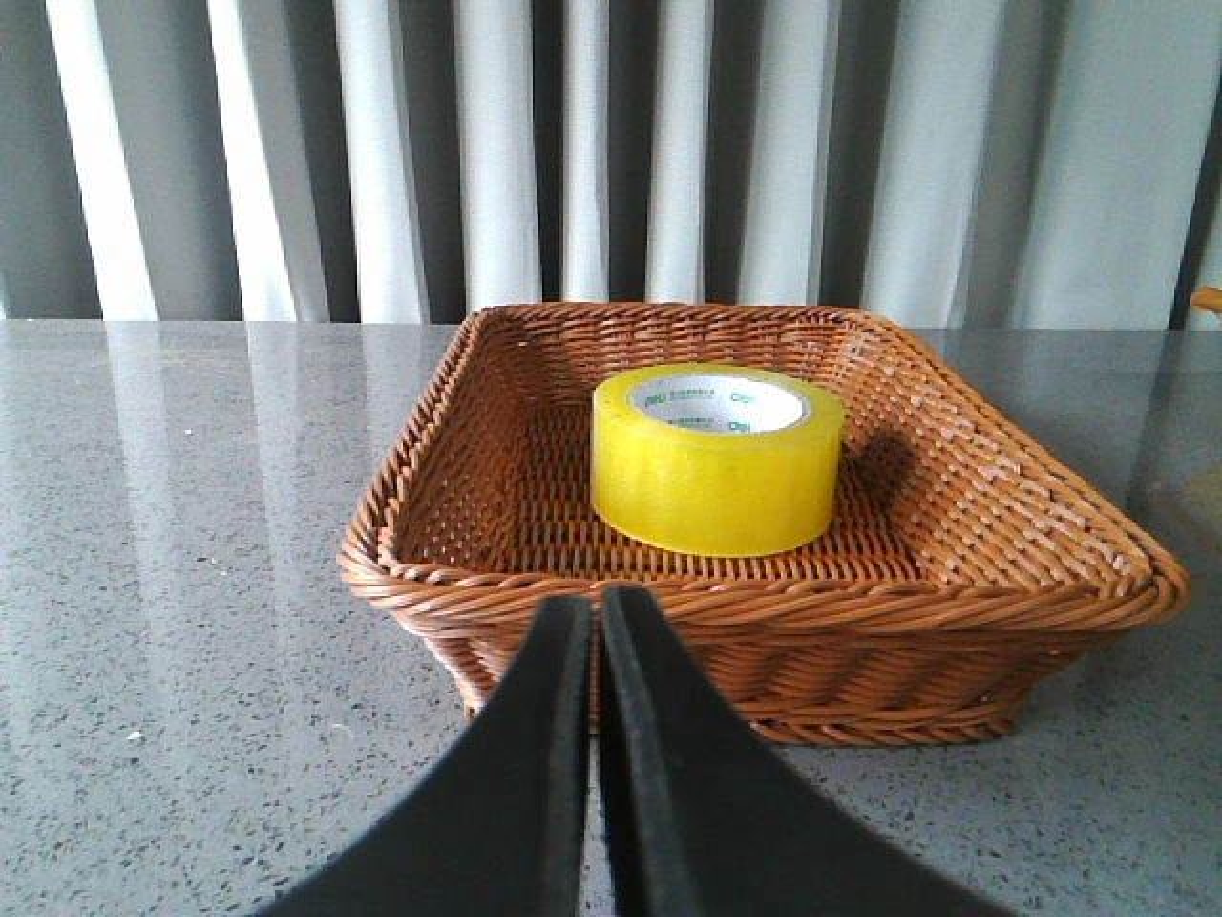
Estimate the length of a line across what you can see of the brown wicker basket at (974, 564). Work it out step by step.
Physical size ≈ 24.1 cm
Edge pixels: (357, 510), (1147, 536)
Apparent size = √((1147 - 357)² + (536 - 510)²) = 790 px
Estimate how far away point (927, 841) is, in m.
0.263
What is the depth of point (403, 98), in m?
0.712
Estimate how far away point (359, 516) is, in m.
0.290
